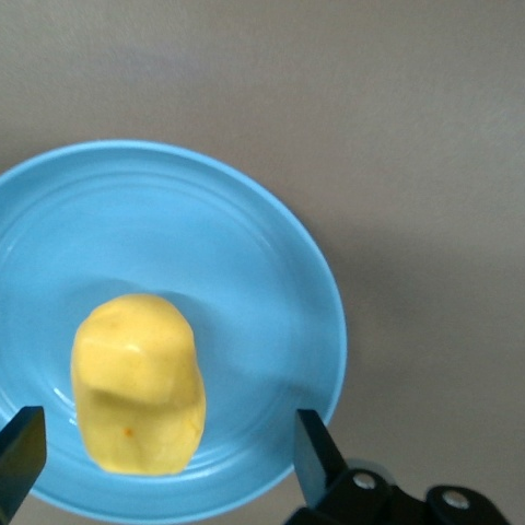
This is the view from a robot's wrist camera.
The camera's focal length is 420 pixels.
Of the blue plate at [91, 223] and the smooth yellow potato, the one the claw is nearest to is the smooth yellow potato.
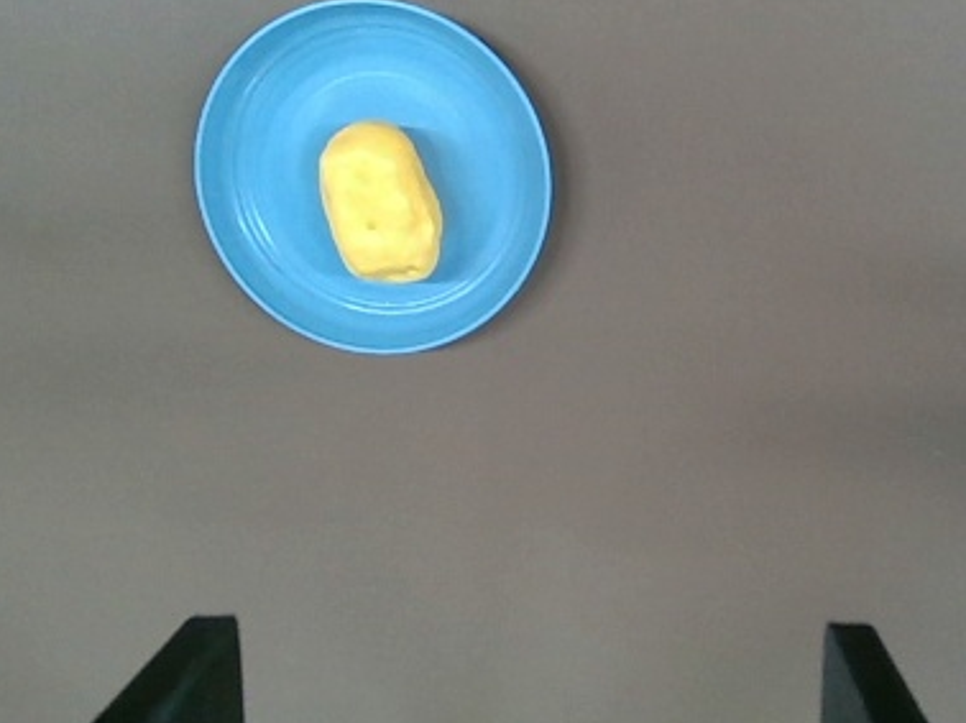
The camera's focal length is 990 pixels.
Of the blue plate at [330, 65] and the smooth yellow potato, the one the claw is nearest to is the smooth yellow potato.
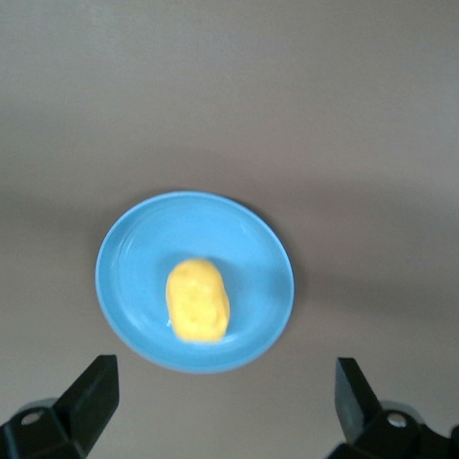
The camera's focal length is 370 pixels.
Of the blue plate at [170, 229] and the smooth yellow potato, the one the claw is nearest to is the smooth yellow potato.
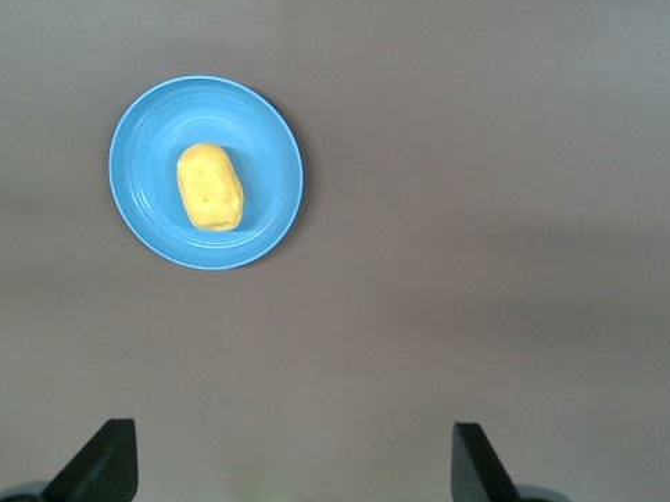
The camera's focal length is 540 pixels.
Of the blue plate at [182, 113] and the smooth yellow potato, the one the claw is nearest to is the smooth yellow potato.
